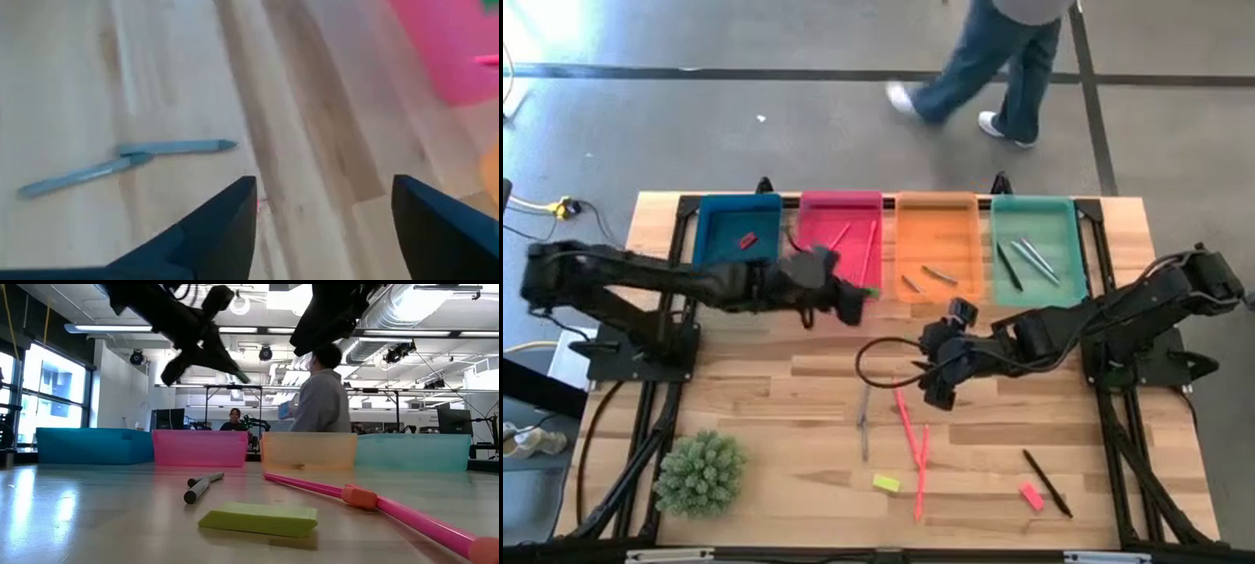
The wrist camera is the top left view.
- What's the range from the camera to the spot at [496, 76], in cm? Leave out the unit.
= 25.0
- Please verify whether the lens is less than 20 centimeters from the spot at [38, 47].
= no
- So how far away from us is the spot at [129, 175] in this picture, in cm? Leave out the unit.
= 28.6
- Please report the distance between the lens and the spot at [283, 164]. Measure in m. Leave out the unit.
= 0.285
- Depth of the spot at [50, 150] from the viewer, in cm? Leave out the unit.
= 29.5
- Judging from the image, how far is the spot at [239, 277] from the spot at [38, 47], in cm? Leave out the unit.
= 32.1
